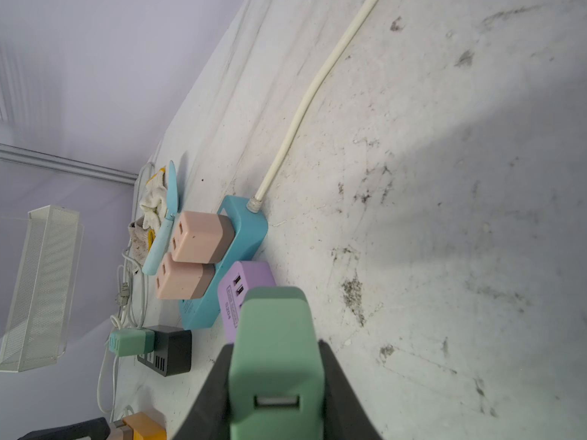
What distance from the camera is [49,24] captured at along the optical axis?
0.36 m

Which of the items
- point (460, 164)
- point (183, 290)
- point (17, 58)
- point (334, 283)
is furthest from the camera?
point (17, 58)

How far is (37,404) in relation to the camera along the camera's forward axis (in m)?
0.58

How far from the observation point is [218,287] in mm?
243

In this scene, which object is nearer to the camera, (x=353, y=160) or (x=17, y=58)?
(x=353, y=160)

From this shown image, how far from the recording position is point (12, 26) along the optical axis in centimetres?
35.5

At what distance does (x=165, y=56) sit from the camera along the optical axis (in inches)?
17.29

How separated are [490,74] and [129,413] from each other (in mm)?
729

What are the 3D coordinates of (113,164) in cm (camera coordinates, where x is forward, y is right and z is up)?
(73.8, -55.7, 16.1)

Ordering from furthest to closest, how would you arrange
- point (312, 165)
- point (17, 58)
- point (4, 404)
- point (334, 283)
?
point (4, 404) > point (17, 58) > point (312, 165) > point (334, 283)

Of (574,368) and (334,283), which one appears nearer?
(574,368)

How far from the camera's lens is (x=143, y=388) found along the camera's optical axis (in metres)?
0.47

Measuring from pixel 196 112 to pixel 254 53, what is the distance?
180 mm

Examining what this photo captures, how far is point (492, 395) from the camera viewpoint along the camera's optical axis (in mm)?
120

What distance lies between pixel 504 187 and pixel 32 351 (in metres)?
0.77

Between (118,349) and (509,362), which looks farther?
(118,349)

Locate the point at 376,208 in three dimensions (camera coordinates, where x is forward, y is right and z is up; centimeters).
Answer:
(16.8, 5.3, 0.7)

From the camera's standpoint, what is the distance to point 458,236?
13.5cm

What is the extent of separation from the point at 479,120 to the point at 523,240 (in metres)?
0.06

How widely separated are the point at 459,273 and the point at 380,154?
0.08 meters

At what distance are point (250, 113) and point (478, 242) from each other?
25.4 cm

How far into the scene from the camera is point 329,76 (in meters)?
0.21

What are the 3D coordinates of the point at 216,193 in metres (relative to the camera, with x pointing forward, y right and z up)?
(0.338, -0.106, 0.034)
